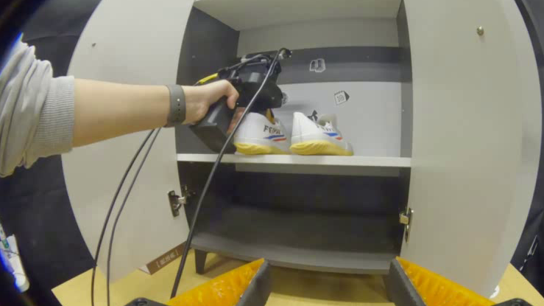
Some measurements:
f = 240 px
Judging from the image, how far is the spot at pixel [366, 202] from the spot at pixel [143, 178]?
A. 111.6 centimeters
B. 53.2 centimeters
B
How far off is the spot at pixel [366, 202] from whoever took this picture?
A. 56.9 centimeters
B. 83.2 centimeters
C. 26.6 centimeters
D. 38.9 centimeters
A
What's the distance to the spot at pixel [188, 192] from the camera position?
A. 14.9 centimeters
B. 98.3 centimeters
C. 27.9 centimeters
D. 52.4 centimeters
D
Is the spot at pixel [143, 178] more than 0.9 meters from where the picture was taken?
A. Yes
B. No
B
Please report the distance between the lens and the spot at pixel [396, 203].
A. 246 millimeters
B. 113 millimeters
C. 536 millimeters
C
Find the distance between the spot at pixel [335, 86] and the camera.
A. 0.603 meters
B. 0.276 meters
A
